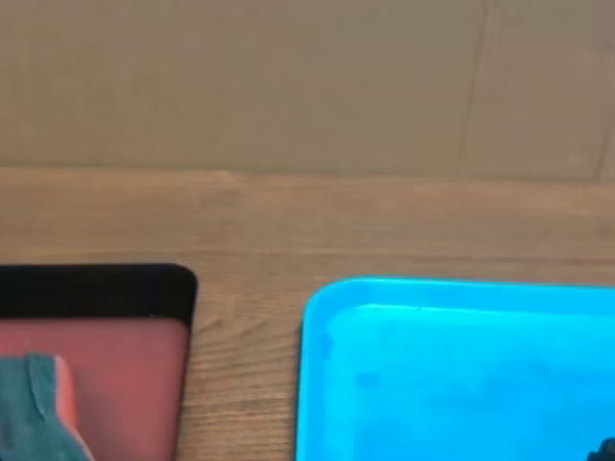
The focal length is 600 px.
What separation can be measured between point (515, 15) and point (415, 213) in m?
0.20

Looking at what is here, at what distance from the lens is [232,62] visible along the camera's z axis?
57.0cm

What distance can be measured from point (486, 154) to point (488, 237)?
0.472 ft

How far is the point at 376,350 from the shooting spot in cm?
36.3

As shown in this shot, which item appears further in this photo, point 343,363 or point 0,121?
point 0,121

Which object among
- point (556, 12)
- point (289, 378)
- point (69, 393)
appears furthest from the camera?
point (556, 12)

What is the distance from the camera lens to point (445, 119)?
598 mm

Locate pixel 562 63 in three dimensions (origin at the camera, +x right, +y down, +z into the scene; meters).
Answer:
(0.240, -0.157, 0.576)

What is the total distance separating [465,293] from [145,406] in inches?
8.63

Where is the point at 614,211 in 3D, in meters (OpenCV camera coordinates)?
(0.279, -0.016, 0.552)

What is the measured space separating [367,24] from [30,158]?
36.1 centimetres

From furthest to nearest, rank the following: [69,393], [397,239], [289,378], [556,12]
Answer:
[556,12], [397,239], [289,378], [69,393]

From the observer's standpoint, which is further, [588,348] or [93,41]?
[93,41]

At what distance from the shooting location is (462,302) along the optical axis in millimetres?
406

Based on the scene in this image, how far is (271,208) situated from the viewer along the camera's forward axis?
0.54 m

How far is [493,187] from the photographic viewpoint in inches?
23.24

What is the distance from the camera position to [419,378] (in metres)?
0.34

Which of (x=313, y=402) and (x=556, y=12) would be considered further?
(x=556, y=12)

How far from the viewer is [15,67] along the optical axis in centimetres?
57.1

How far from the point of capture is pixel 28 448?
0.26 m

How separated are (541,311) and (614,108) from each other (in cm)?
29.6

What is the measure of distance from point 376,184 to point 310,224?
110 millimetres

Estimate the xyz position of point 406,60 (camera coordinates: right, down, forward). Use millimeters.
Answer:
(93, -159, 572)
